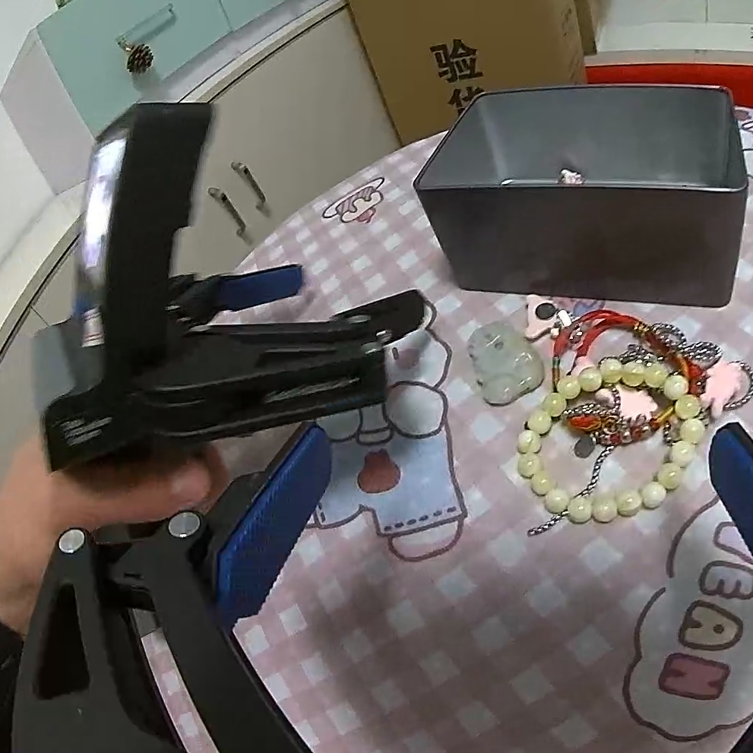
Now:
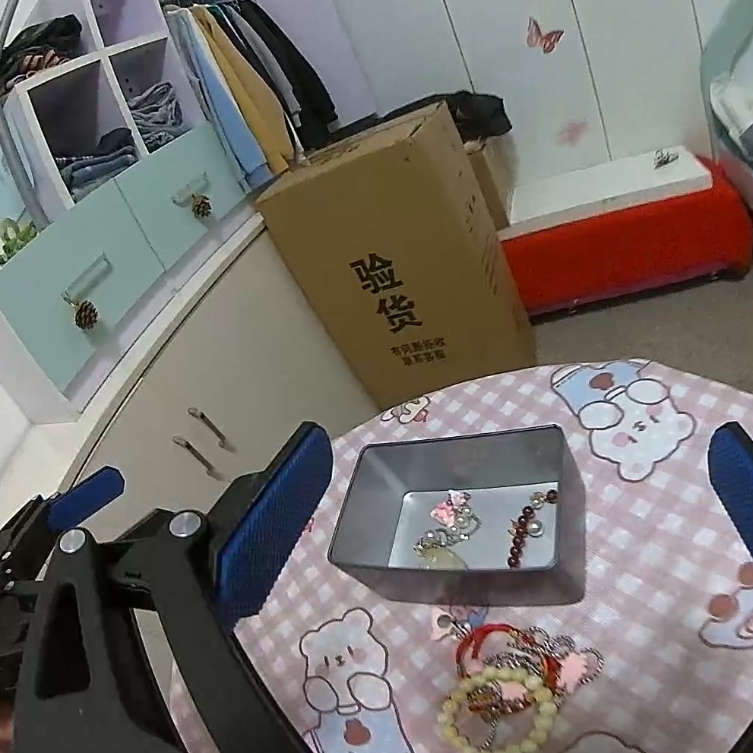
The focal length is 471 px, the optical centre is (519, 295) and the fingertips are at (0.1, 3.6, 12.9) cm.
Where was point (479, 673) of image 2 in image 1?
[593, 369]
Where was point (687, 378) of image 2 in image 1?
out of view
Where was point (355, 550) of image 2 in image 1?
[450, 179]
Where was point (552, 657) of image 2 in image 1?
[694, 364]
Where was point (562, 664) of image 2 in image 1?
[708, 373]
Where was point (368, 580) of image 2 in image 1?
[451, 238]
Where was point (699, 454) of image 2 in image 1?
out of view
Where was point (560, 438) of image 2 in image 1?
[723, 101]
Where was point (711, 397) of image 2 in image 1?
out of view
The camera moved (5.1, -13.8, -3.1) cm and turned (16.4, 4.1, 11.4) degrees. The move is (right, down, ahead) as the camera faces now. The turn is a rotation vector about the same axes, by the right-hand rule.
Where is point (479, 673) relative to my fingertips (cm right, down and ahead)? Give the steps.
Match in image 1: (593, 369)
Lens distortion: too large to triangulate
Depth by eye ≈ 20.3 cm
Right of the camera ≈ -2.3 cm
Down from the camera ≈ 21.5 cm
Offset = (right, down, depth) - fingertips = (-2.3, 21.5, 20.3) - (0.1, 3.6, 12.9) = (-2.4, 17.9, 7.4) cm
Is that point where the fingertips would close? no
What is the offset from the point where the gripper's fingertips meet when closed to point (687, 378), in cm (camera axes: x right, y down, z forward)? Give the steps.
Match in image 1: out of view, so can't triangulate
Depth by eye ≈ 34.7 cm
Right of the camera ≈ 13.1 cm
Down from the camera ≈ 6.4 cm
Offset = (right, down, depth) - fingertips = (13.1, 6.4, 34.7) - (0.1, 3.6, 12.9) = (13.0, 2.8, 21.8) cm
Is that point where the fingertips would close? no
